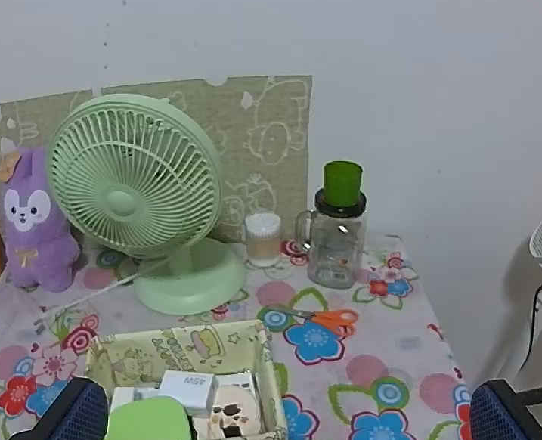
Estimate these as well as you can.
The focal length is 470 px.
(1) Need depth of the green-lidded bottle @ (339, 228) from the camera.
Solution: 0.634 m
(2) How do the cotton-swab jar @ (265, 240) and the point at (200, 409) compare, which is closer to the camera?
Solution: the point at (200, 409)
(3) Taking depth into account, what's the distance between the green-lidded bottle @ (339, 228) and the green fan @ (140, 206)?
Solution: 0.272 m
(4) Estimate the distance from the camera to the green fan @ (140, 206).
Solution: 0.501 m
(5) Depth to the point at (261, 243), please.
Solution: 0.715 m
